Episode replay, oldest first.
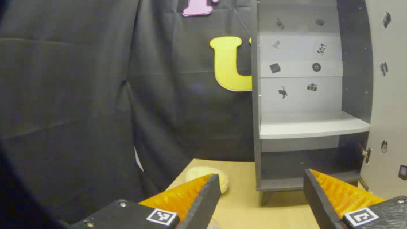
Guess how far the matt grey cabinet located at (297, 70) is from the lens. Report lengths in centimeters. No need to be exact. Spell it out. sixty-seven centimetres
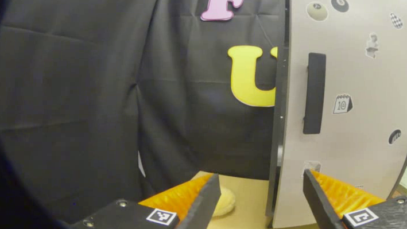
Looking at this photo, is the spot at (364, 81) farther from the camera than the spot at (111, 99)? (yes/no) no
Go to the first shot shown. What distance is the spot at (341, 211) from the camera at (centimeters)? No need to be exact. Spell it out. seven centimetres
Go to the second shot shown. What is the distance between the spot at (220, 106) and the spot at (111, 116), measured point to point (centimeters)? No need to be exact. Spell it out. fifty-six centimetres
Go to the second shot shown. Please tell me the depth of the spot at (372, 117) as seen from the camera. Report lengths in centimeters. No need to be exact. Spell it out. twenty-six centimetres
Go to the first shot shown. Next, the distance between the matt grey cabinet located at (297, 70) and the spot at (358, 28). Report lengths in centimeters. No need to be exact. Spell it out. thirty-three centimetres
